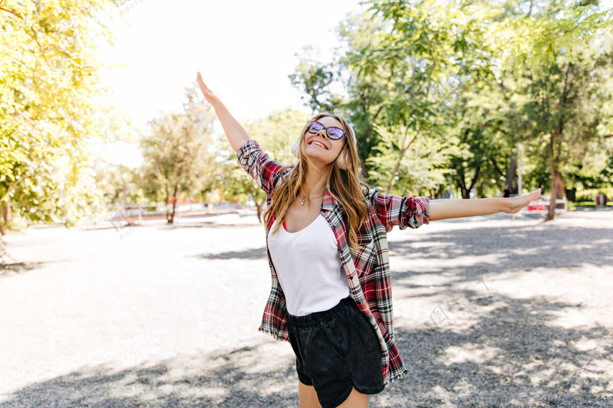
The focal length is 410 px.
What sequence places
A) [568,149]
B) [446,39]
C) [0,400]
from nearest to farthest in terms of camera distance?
[0,400] < [446,39] < [568,149]

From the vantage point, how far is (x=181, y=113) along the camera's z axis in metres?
30.7

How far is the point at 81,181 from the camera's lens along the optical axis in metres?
8.16

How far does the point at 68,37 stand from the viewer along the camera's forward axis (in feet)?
19.6

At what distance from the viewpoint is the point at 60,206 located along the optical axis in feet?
29.1

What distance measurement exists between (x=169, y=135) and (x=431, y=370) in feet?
96.4

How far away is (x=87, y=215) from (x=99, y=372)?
6.69 m

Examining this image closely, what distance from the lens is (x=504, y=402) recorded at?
342 cm

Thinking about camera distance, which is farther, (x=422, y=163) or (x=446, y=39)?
(x=422, y=163)

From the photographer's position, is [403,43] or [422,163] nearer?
[403,43]

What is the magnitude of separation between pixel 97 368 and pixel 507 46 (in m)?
6.67

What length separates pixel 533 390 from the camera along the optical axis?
3.60 m

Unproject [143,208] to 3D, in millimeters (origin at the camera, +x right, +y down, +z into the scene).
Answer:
(-17514, 466, 43875)

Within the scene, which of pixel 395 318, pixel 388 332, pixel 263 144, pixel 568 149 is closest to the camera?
pixel 388 332

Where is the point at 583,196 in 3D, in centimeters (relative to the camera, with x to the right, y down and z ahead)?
(3156, -85, 4666)

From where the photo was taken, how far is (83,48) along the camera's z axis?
18.0 ft

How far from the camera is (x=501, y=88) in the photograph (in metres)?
24.0

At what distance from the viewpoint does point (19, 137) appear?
509 cm

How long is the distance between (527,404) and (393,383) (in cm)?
115

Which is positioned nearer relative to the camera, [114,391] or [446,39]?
[114,391]

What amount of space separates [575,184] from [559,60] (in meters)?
34.8

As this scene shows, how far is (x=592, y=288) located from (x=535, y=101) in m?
13.2

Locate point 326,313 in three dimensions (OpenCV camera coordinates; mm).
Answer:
(88, 493, 1830)
